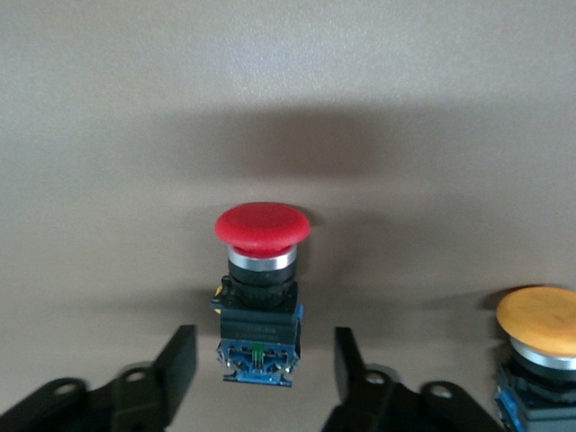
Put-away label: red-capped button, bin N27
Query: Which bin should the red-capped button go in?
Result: The red-capped button should go in bin N27.
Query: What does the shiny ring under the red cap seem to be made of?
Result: It seems to be made of silvery metal.
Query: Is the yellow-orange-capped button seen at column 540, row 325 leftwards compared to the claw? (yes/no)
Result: No.
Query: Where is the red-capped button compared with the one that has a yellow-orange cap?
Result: The red-capped button is to the left of the yellow-orange-capped one.
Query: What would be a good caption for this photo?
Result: A robot gripper hovers over push buttons with mushroom-shaped caps lying on a plain pale surface.
